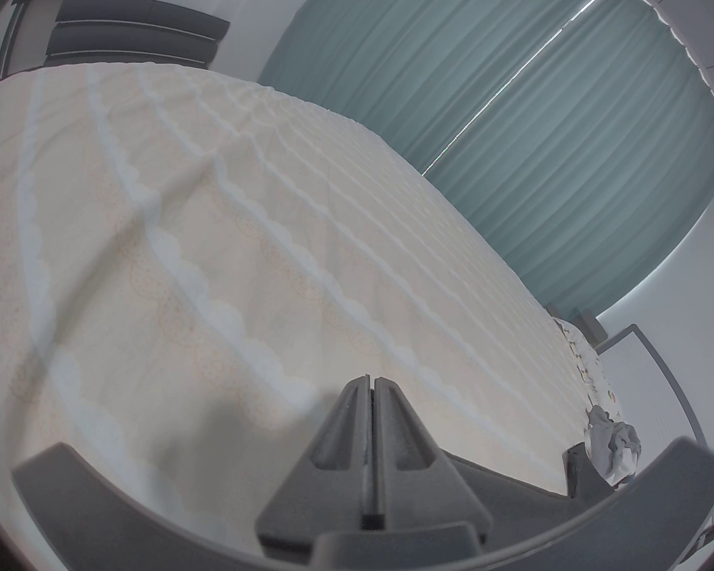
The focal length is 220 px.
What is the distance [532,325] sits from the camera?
0.550 m

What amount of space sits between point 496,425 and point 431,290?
0.169 m

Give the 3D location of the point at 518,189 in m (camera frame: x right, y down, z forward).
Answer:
(1.027, -0.603, 1.142)

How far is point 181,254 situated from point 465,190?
1.545 m

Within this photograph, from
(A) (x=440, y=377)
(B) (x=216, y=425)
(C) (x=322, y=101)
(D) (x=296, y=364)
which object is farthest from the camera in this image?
(C) (x=322, y=101)

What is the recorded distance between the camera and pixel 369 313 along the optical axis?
0.578ft

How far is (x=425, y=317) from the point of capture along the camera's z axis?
222 millimetres

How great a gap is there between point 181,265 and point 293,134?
0.311m

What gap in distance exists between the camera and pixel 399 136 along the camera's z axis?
4.203 ft

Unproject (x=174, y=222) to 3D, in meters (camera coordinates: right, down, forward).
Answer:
(-0.114, -0.036, 0.114)

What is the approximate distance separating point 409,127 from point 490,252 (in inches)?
40.07

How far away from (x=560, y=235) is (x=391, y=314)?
66.58 inches

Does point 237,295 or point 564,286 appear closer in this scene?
point 237,295

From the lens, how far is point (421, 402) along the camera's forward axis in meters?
0.152

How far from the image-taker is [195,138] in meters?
0.169

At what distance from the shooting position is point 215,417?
8.0 centimetres

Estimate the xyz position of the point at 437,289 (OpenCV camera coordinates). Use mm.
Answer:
(104, 6, 279)

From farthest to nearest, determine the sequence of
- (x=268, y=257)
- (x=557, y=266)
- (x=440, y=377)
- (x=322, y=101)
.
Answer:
(x=322, y=101) > (x=557, y=266) > (x=440, y=377) > (x=268, y=257)

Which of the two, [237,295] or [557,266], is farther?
[557,266]

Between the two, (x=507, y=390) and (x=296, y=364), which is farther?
(x=507, y=390)

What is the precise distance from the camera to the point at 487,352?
0.864 feet

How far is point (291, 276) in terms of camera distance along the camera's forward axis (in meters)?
0.151

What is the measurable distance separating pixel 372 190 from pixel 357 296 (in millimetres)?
248
